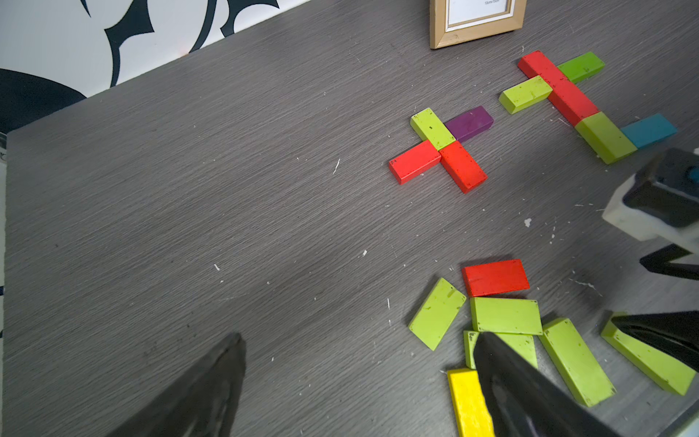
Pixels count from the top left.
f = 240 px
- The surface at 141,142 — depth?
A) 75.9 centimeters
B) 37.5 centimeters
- B)
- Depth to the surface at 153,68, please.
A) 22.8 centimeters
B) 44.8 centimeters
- B)
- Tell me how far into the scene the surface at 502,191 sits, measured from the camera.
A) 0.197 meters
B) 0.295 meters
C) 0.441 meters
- B)
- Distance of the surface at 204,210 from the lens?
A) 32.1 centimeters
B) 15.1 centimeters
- A)
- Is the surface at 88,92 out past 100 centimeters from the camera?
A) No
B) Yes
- A)
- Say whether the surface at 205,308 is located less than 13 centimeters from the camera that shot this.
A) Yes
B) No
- B)
